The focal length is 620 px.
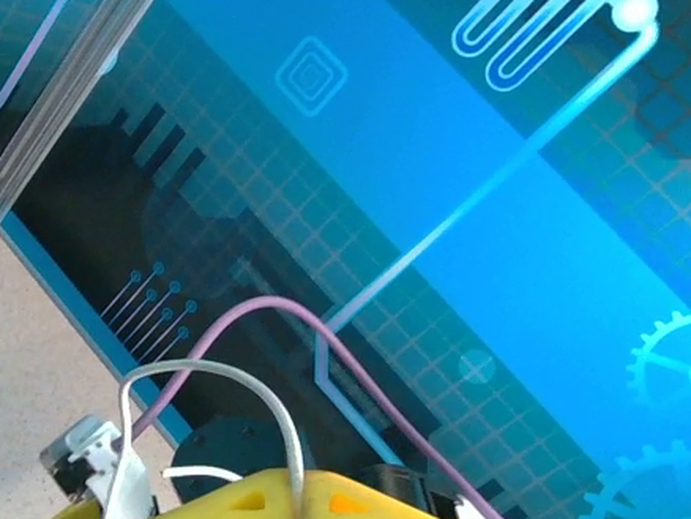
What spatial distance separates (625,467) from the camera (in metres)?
0.726

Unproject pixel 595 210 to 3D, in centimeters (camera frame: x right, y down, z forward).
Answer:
(26.8, -5.2, 69.0)

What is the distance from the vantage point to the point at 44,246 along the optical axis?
3.035 ft

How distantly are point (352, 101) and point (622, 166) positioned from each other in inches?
12.01

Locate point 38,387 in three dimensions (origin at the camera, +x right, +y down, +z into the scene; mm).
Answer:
(-381, 158, 724)

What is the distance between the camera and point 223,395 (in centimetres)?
86.4

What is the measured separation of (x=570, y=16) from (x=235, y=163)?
0.421 m

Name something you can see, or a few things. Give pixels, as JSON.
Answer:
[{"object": "white cable", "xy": [292, 447]}]

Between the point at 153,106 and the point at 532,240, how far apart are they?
523mm

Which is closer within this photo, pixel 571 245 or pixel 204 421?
pixel 571 245

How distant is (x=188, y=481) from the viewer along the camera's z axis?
299mm

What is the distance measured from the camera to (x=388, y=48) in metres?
0.723

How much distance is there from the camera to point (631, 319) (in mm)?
698

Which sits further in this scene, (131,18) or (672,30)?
(131,18)

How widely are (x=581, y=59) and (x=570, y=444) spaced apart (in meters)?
0.432

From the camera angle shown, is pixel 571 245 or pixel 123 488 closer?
pixel 123 488

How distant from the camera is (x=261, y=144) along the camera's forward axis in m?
0.792

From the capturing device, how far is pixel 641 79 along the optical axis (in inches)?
25.85
